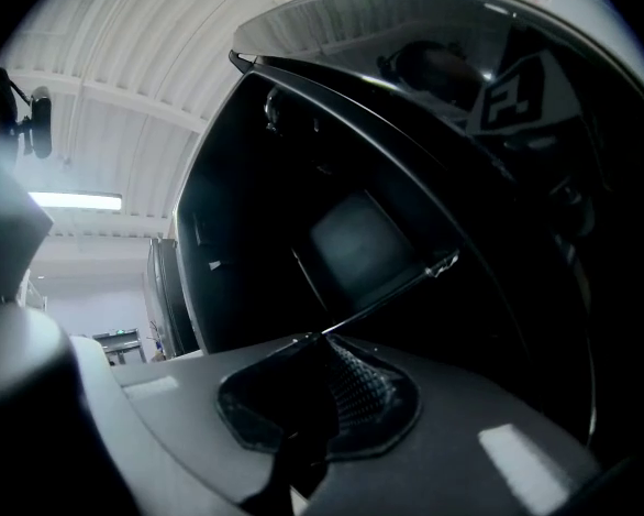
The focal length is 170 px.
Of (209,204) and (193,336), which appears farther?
(193,336)

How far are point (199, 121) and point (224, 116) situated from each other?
1.948 m

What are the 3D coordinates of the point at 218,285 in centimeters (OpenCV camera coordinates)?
(-19.4, 5.2, 28.0)

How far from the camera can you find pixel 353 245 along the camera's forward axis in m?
0.413

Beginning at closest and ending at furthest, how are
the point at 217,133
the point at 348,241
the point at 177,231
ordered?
the point at 217,133 < the point at 177,231 < the point at 348,241

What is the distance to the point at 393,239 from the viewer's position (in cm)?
35.6

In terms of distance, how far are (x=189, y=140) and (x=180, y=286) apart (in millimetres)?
1953

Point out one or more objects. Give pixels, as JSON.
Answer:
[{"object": "shelf", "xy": [389, 296]}]

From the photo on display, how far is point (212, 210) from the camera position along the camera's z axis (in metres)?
0.331

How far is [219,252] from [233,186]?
142mm

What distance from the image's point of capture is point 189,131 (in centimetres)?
127.5

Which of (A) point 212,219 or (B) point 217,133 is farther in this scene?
(A) point 212,219

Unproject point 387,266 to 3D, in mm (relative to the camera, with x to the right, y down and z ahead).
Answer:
(152, 21, 369)

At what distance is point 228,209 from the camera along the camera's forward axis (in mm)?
346

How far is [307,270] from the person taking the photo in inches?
18.96

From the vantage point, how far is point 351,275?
16.45 inches

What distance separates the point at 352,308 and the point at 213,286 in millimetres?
322

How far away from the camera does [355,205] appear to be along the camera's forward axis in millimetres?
403
